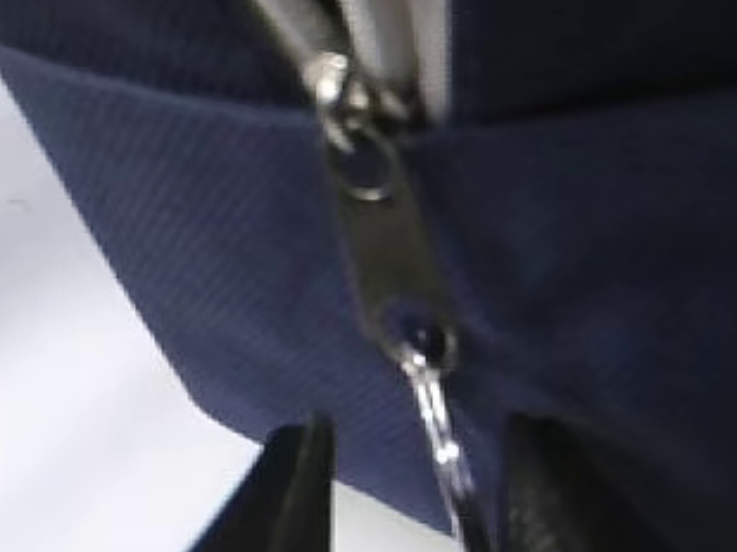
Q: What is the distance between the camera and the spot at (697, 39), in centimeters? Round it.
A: approx. 8 cm
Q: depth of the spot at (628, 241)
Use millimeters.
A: approx. 94 mm
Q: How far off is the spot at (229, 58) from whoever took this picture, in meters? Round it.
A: approx. 0.10 m
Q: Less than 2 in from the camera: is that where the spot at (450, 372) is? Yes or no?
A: no
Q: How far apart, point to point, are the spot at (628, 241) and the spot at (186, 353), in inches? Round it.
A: approx. 3 in
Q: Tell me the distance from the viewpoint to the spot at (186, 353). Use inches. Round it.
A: approx. 6 in
